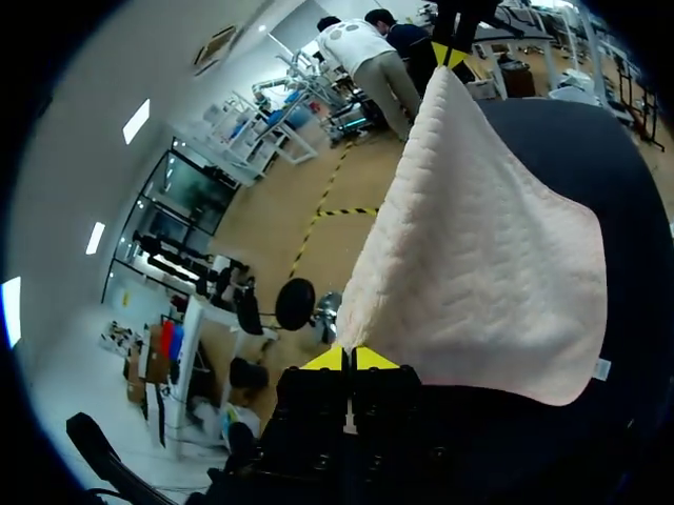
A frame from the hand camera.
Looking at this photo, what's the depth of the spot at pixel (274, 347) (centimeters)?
163.8 centimeters
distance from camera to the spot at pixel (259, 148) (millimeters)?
3379 millimeters
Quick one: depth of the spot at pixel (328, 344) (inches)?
53.0 inches
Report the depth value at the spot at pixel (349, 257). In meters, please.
1.576 meters
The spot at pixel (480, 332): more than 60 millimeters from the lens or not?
yes
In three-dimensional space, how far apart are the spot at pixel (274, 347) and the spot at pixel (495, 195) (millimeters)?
1806 millimeters
